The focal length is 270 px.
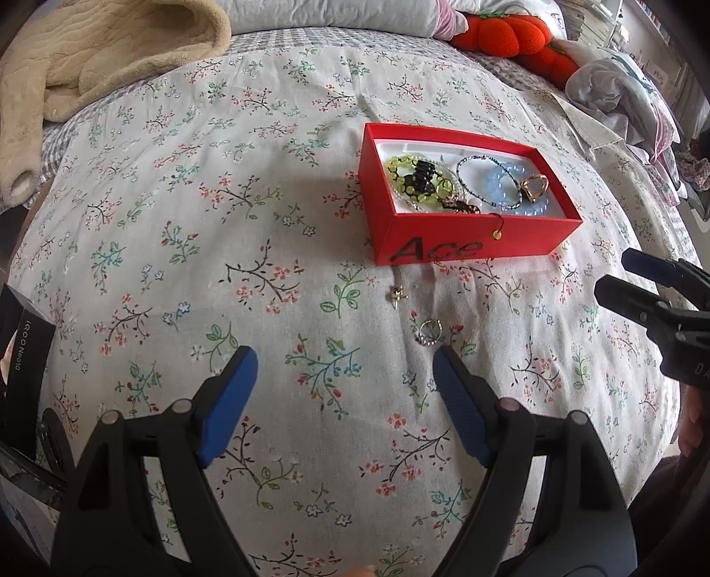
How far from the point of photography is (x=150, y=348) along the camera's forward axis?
5.89 inches

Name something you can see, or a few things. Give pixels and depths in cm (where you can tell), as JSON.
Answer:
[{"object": "red box", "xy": [466, 242], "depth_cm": 17.4}, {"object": "green beaded bracelet", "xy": [402, 167]}, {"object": "small earring", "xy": [396, 294], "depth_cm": 18.7}, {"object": "black phone box", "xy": [22, 355]}, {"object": "silver ring", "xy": [429, 332]}, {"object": "light blue bead bracelet", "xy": [528, 189]}]

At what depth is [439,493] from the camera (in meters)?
0.123

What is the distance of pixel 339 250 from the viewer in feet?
0.652

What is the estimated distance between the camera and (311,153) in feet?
0.761

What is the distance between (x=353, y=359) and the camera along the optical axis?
0.539 ft

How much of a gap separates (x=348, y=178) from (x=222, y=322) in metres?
0.157

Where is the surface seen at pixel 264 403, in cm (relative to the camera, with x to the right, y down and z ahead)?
(-4.7, 7.4, 14.8)

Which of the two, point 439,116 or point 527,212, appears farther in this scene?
point 439,116

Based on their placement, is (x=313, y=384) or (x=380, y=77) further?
(x=380, y=77)

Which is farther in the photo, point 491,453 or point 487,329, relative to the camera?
point 487,329

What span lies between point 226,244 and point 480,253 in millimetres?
192

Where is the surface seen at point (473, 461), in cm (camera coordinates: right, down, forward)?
(8.4, 11.7, 13.3)

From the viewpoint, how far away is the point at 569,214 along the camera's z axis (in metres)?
0.173

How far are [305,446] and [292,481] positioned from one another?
24mm

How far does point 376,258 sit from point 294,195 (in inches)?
3.35

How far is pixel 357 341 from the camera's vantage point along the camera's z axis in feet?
0.556

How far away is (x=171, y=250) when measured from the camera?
0.611 ft
